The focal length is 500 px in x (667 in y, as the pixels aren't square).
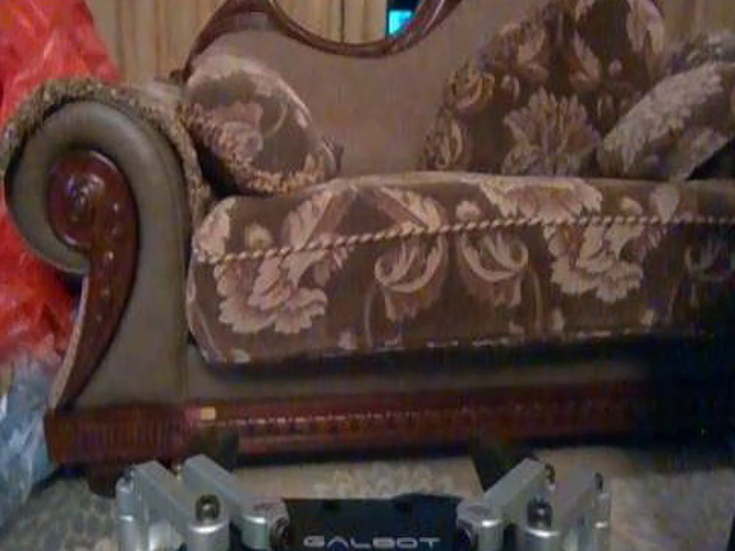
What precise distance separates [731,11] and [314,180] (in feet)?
9.48

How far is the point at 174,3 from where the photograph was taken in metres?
2.09

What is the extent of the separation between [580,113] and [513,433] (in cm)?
86.2

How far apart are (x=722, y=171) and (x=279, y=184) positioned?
1.06 m

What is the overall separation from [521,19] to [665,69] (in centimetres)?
47.2

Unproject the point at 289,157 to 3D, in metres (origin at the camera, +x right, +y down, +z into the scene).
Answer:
(-0.156, -0.175, 0.974)

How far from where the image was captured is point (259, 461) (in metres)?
1.05

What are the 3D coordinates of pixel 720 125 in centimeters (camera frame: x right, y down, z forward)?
(83.1, -26.6, 123.4)

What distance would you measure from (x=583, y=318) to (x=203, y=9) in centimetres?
186.3

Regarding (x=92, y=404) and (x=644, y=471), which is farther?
(x=644, y=471)

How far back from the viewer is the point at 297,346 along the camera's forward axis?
34.41 inches

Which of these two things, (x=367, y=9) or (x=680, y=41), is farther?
(x=367, y=9)

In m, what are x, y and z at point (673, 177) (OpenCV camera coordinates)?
(0.732, -0.177, 1.247)

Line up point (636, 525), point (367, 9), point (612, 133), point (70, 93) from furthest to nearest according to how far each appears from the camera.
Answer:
point (367, 9), point (612, 133), point (636, 525), point (70, 93)

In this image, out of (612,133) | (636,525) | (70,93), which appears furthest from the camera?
(612,133)

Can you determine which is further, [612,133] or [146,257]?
[612,133]

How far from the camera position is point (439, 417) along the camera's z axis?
1.04 meters

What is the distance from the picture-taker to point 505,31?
1.64 metres

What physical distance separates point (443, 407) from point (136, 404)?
61.7 centimetres

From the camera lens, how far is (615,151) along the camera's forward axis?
144.1 cm

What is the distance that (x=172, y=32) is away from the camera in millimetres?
2108

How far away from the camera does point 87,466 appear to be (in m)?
0.96

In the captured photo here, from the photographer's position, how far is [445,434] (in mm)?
1047
